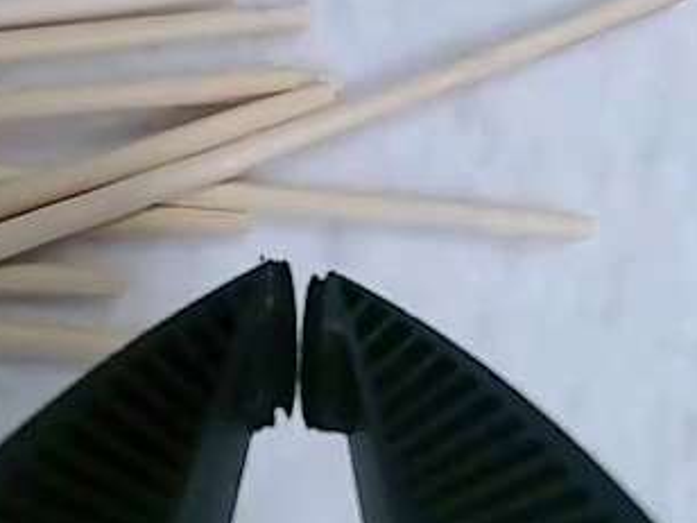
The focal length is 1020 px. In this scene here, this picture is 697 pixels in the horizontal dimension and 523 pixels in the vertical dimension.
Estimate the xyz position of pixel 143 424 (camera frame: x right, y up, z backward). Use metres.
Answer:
(-0.020, -0.016, -0.103)

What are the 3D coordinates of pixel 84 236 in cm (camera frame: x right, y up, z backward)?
(-4.5, 0.4, -17.7)

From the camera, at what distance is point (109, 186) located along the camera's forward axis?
0.572ft

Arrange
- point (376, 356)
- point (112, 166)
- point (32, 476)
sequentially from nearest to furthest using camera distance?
1. point (32, 476)
2. point (376, 356)
3. point (112, 166)

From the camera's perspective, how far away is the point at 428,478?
0.314ft

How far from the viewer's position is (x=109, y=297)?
0.177 meters

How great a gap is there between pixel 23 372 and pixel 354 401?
0.082m

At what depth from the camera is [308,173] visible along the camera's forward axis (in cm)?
18.3

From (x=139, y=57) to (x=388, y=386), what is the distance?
0.318 feet

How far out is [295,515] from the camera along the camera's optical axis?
17.7 cm

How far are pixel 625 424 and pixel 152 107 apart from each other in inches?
4.00

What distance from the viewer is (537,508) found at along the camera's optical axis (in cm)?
9.2

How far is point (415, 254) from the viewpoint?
18.4 cm

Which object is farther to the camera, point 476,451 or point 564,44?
point 564,44

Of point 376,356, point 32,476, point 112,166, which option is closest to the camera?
point 32,476

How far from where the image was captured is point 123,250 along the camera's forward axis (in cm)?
17.8

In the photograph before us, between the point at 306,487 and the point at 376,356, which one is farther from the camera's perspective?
the point at 306,487

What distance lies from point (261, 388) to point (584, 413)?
0.083m

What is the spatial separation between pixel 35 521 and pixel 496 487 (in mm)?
40

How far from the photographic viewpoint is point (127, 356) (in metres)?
0.115

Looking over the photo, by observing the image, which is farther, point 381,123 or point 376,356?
point 381,123

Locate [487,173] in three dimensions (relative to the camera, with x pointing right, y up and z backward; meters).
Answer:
(0.026, 0.016, -0.187)
